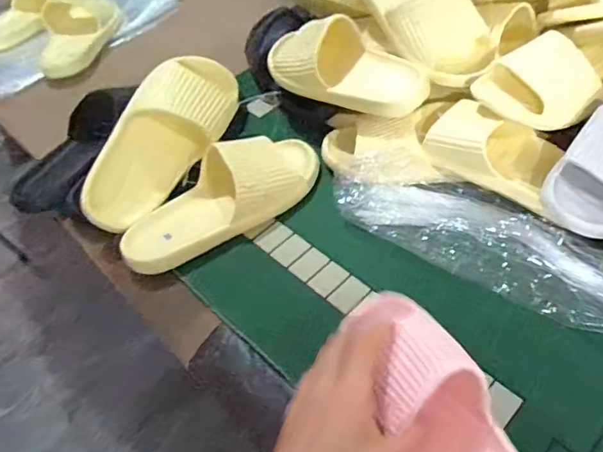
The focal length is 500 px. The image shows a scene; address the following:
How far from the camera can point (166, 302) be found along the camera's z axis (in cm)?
61.4

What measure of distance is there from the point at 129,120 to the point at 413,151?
324mm

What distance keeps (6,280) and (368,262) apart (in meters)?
1.329

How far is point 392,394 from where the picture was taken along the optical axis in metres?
0.361

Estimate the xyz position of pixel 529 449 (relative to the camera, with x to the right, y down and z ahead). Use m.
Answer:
(0.192, 0.188, 0.393)

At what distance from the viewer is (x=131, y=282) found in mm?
597

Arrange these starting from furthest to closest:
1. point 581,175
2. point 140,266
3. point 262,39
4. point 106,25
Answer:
1. point 106,25
2. point 262,39
3. point 140,266
4. point 581,175

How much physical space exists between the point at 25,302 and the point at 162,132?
109.8 cm

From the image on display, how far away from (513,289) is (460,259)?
63 millimetres

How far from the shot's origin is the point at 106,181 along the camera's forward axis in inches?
24.94

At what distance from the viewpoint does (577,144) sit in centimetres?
49.8

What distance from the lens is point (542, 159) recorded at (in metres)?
0.555

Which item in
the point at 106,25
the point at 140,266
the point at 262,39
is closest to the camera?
the point at 140,266

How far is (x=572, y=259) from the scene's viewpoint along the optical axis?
46.7cm

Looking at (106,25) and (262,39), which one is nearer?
(262,39)

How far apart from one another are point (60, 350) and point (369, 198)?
1.183m

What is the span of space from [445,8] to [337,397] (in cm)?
49.2

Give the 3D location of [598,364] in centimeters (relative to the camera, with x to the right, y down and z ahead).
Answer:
(26.8, 12.6, 41.2)

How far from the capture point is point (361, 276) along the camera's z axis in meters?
0.543

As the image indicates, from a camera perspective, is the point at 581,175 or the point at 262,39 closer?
the point at 581,175

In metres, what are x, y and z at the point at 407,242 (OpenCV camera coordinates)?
(0.119, 0.018, 0.541)

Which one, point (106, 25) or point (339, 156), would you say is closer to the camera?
point (339, 156)

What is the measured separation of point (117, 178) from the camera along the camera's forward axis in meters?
0.641
